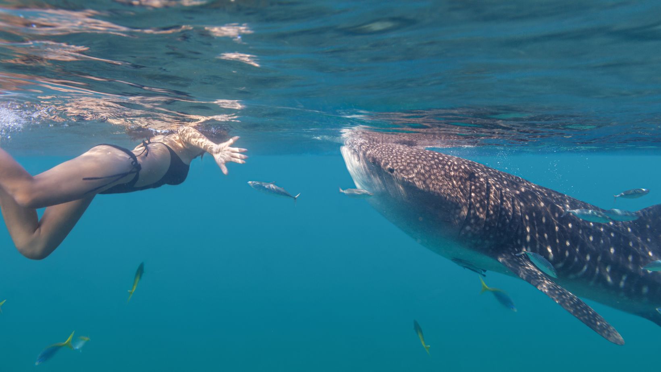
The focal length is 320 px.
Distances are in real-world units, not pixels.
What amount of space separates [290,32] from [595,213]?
5640 millimetres

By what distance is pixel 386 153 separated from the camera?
19.2ft

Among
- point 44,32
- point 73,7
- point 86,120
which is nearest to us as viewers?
point 73,7

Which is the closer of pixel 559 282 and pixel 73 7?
pixel 73 7

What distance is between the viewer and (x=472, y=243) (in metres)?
4.95

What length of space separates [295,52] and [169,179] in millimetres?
3190

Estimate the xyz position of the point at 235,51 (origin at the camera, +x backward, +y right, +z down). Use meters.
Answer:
(-5.57, -1.67, -2.38)

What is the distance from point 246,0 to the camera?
13.0 feet

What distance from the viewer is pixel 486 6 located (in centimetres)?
414

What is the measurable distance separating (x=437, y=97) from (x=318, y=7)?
5.15 metres

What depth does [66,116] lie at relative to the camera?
37.5 ft

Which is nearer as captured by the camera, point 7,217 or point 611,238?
point 7,217

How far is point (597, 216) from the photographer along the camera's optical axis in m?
5.07

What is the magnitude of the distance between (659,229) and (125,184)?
28.4 feet

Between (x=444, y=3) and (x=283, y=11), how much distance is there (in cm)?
212

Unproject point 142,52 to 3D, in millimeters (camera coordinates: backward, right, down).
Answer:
(-5512, -3280, -2343)

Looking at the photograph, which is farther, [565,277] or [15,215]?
[565,277]

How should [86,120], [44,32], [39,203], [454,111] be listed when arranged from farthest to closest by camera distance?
[86,120]
[454,111]
[44,32]
[39,203]

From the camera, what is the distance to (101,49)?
538 cm

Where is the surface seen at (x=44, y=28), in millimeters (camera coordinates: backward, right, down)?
(-4613, -4190, -2303)

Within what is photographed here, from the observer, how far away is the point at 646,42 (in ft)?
16.3

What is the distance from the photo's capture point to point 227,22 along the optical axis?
4.54 meters

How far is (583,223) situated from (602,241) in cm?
38
